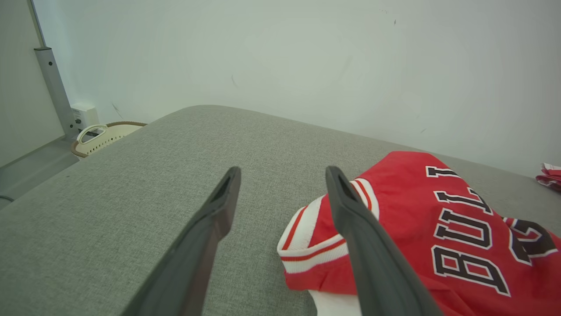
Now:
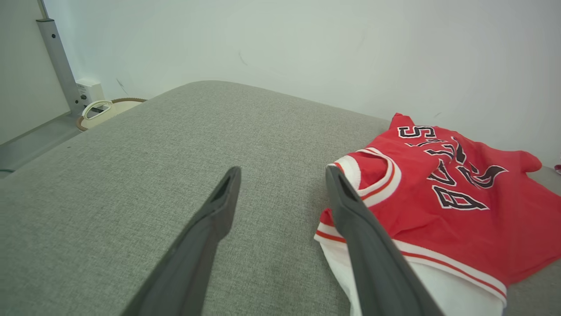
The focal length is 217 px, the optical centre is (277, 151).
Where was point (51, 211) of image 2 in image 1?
[52, 241]
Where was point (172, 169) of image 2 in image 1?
[169, 195]
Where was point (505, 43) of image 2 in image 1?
[481, 63]
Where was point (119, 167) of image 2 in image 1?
[118, 195]
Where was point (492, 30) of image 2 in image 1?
[467, 52]
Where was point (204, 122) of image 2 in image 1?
[199, 147]
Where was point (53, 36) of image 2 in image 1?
[50, 63]
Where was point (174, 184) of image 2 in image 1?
[171, 211]
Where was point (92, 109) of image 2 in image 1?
[87, 133]
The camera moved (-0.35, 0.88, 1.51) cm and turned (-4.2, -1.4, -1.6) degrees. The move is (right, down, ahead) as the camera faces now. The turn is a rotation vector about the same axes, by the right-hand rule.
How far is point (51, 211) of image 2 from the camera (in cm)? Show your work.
Same point in image 1: (52, 241)
Lens distortion: too large to triangulate
Estimated depth ≈ 17.1 cm
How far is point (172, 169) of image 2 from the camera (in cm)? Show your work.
Same point in image 1: (169, 195)
Lens distortion: small
Without the rotation = (169, 195) rotated by (4.2, 1.4, 1.6) degrees = (176, 175)
Parallax in y = 175 - 169 = 6 px, too small to triangulate
Estimated depth ≈ 21.5 cm
